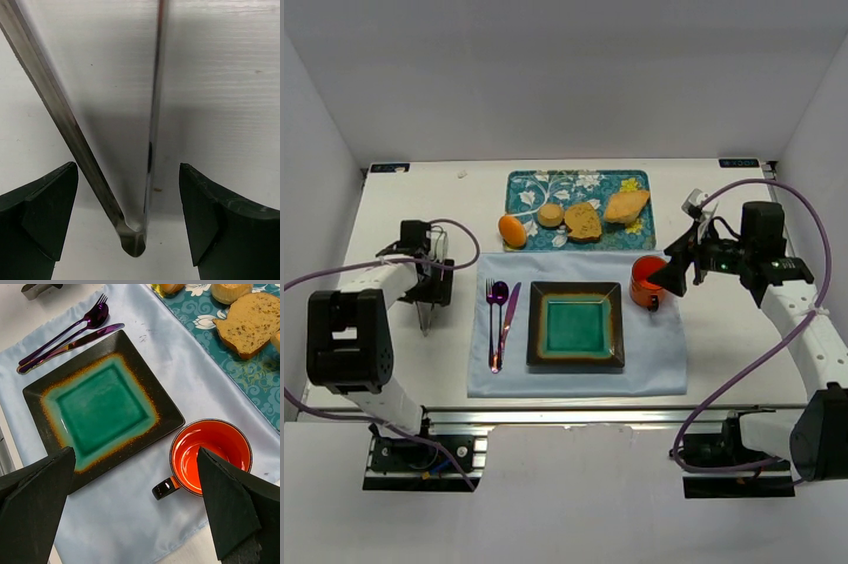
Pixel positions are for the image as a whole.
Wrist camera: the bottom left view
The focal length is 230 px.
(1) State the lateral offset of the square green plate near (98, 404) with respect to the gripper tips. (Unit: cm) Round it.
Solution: 7 to the left
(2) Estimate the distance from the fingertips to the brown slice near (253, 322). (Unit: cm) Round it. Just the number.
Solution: 32
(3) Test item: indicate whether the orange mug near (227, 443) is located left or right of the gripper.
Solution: right
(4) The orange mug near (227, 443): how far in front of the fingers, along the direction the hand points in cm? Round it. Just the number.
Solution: 9
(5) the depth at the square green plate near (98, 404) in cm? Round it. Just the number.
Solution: 38
